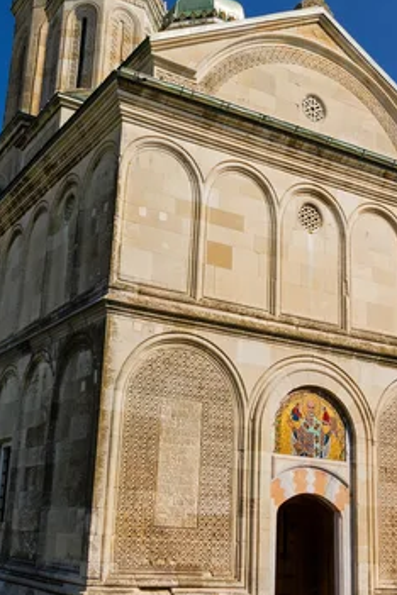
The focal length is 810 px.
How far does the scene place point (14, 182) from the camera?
15.7 meters

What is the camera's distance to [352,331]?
13678 mm

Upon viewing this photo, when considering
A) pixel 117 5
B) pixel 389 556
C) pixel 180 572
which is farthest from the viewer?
pixel 117 5

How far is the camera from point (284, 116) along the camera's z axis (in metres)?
14.2

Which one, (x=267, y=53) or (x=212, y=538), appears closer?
(x=212, y=538)

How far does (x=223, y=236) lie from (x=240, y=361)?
2033 mm

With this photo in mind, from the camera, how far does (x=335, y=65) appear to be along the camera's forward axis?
15128mm

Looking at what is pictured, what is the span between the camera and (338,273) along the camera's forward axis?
13.9 meters

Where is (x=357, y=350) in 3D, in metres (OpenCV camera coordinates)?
(2.63, 0.87, 13.49)

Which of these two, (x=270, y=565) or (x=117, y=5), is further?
(x=117, y=5)

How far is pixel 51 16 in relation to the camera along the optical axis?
2054cm

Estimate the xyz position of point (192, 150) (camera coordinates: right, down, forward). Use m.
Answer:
(-0.10, -2.34, 12.74)

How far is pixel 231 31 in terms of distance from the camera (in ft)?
44.7

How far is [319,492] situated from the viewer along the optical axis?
12.6 m

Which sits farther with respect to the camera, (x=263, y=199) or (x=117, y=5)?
(x=117, y=5)

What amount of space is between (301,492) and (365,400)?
2028mm

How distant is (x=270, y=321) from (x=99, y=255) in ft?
9.52

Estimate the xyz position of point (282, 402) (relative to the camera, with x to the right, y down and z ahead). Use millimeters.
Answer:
(1297, 1627, 12563)

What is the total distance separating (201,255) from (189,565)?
4.51 metres

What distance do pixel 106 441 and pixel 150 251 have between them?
290cm

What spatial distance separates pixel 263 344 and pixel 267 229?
200 cm

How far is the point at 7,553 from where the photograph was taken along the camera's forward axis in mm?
13292

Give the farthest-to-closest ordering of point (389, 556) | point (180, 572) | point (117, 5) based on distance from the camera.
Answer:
point (117, 5), point (389, 556), point (180, 572)
